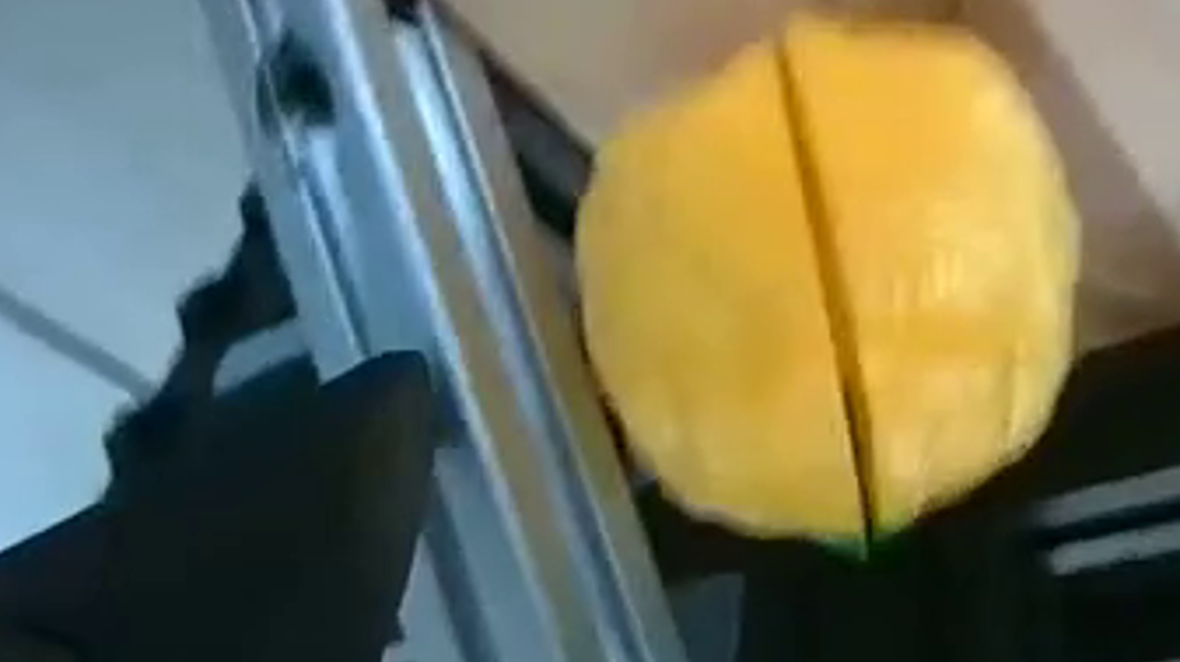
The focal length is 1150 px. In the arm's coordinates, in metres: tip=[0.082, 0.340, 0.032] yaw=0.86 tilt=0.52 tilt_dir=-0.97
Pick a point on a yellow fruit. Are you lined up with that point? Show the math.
Yellow fruit: at (828, 229)
Going straight down, the gripper lands at: (850, 398)
Offset right in the picture ≈ -0.004 m
Offset up in the picture ≈ 0.015 m
Picture right, in the arm's axes = (cos(yaw), sin(yaw)) = (cos(0.86), sin(0.86)) = (0.652, 0.758)
Picture up, in the arm's axes = (-sin(yaw), cos(yaw)) = (-0.758, 0.652)
Move = offset right * picture right + offset up * picture up = -0.004 * (0.652, 0.758) + 0.015 * (-0.758, 0.652) = (-0.014, 0.007) m
Target = tip + move = (0.082, 0.340) + (-0.014, 0.007) = (0.068, 0.347) m
Length of the move = sqrt((-0.014)^2 + 0.007^2) = 0.016 m
Lined up (within 0.02 m)? 0.016 < 0.02, so yes
